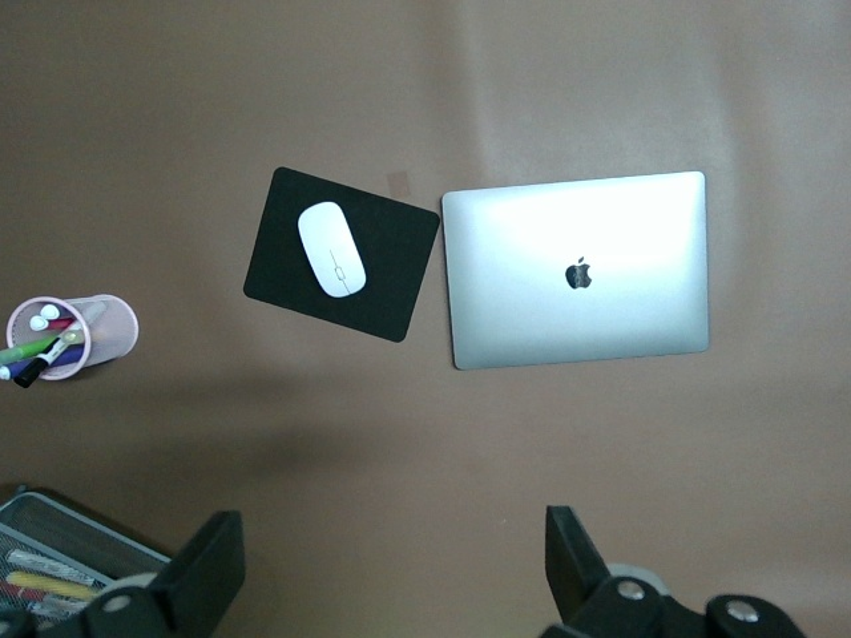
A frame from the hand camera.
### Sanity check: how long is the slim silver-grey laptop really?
approximately 11.8 in

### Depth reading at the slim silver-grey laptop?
approximately 23.8 in

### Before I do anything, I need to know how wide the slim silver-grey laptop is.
approximately 8.2 in

